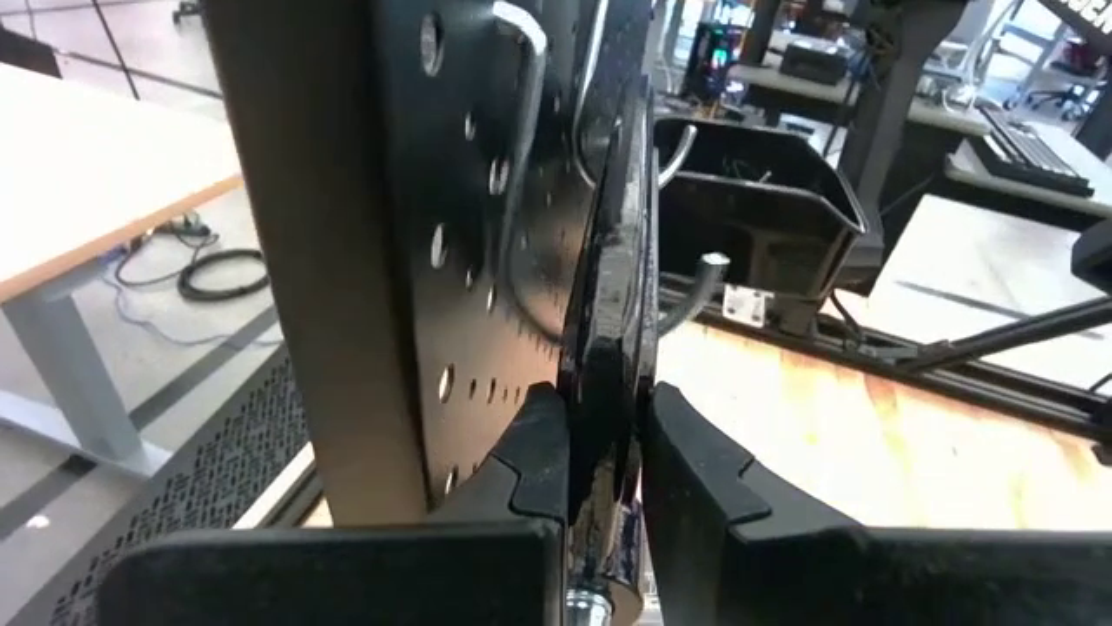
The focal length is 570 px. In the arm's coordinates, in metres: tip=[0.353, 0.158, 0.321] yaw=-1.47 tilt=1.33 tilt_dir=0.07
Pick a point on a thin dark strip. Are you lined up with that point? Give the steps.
Thin dark strip: pixel (608, 331)
Going straight down, the gripper lands at: (612, 416)
Offset right in the image: about -0.004 m
Offset up in the image: about -0.004 m
Image right, in the arm's axes = (cos(yaw), sin(yaw)) = (cos(-1.47), sin(-1.47)) = (0.101, -0.995)
Image up, in the arm's axes = (-sin(yaw), cos(yaw)) = (0.995, 0.101)
Move = offset right * image right + offset up * image up = -0.004 * (0.101, -0.995) + (-0.004) * (0.995, 0.101) = (-0.004, 0.004) m
New position = tip + move = (0.353, 0.158) + (-0.004, 0.004) = (0.349, 0.162) m
Distance to move = sqrt((-0.004)^2 + 0.004^2) = 0.006 m
Lined up (within 0.02 m)? 0.006 < 0.02, so yes
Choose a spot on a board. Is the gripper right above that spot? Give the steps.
Board: pixel (402, 246)
Going straight down, the gripper lands at: (612, 416)
Offset right in the image: about -0.036 m
Offset up in the image: about -0.013 m (measured in the arm's xy plane; from this camera angle, the point appears above the landing spot)
Image right, in the arm's axes = (cos(yaw), sin(yaw)) = (cos(-1.47), sin(-1.47)) = (0.101, -0.995)
Image up, in the arm's axes = (-sin(yaw), cos(yaw)) = (0.995, 0.101)
Move = offset right * image right + offset up * image up = -0.036 * (0.101, -0.995) + (-0.013) * (0.995, 0.101) = (-0.017, 0.035) m
New position = tip + move = (0.353, 0.158) + (-0.017, 0.035) = (0.336, 0.193) m
Distance to move = sqrt((-0.017)^2 + 0.035^2) = 0.039 m
Lined up (within 0.02 m)? 0.039 >= 0.02, so no
